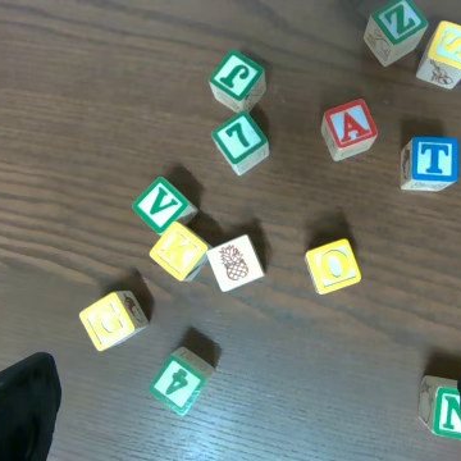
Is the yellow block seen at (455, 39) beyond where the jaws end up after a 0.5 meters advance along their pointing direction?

no

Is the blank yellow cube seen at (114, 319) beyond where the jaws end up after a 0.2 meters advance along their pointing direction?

no

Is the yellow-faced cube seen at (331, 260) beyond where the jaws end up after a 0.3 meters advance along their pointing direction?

no

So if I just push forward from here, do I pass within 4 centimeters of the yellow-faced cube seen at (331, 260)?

no

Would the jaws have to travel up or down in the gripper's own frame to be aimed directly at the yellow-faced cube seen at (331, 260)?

down

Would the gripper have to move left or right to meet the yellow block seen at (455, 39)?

right

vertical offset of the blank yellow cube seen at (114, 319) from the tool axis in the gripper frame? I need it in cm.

10.5 centimeters down

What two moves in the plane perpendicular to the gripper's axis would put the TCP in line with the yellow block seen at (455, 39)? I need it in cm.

13.9 centimeters right, then 6.6 centimeters up

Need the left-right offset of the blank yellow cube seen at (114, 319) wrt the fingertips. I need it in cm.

9.5 centimeters left

